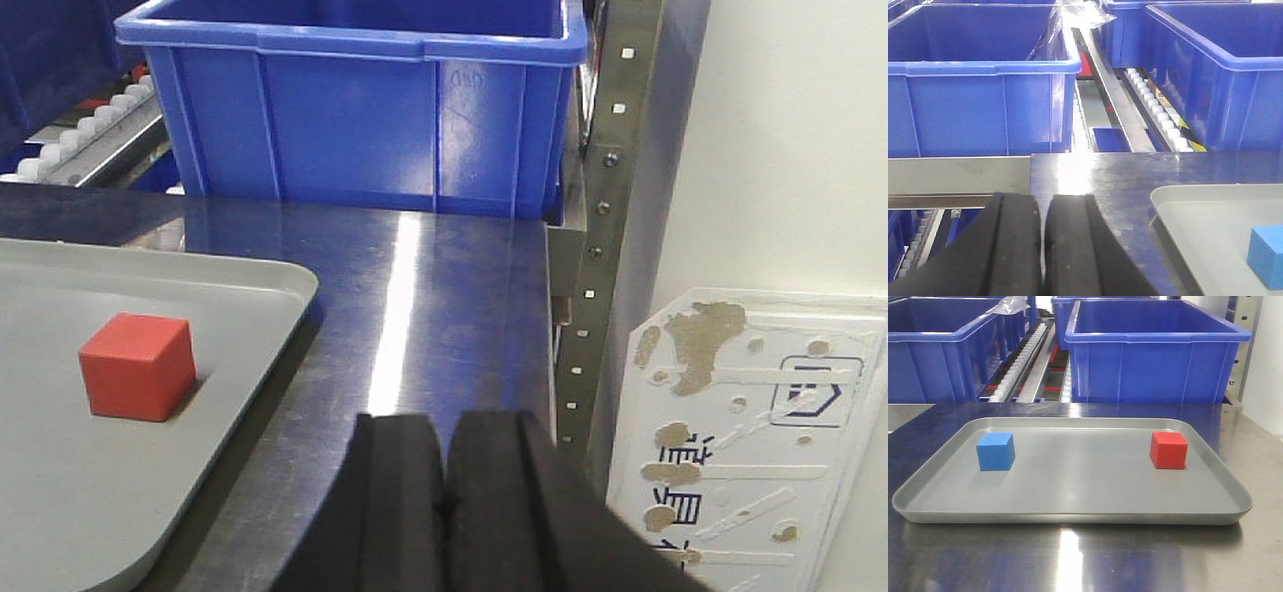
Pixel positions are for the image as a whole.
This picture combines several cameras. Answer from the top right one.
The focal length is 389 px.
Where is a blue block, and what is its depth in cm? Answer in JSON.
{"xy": [1272, 254], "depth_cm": 29.2}
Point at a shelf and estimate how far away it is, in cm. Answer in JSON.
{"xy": [908, 175], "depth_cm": 59.7}
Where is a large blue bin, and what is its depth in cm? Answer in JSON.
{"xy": [955, 76], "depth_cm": 52.9}
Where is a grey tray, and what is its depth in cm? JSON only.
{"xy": [1199, 223], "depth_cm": 38.7}
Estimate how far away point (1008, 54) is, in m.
0.957
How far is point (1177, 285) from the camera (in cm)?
31.7
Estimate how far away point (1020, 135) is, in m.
0.580
